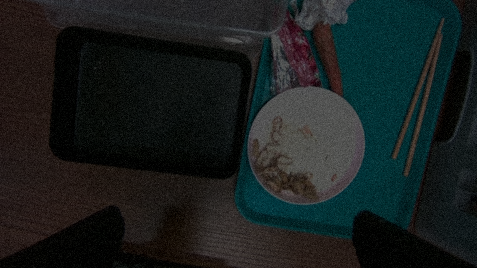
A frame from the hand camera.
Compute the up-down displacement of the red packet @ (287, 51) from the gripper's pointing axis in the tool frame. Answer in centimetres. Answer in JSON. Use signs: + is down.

{"down_cm": -2.5}

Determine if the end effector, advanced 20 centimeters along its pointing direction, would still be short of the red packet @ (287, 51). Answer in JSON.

{"value": true}

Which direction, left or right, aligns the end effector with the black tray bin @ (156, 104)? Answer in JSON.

{"value": "left"}

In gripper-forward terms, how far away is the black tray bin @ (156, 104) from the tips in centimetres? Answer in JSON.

{"value_cm": 28.8}

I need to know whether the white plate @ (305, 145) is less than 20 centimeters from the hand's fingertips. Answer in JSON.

{"value": false}

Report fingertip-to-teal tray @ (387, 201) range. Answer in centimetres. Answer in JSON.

{"value_cm": 42.2}

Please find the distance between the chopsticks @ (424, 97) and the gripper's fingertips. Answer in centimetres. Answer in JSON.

{"value_cm": 44.4}

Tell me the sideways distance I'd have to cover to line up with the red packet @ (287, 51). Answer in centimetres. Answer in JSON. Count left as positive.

{"left_cm": -7.1}

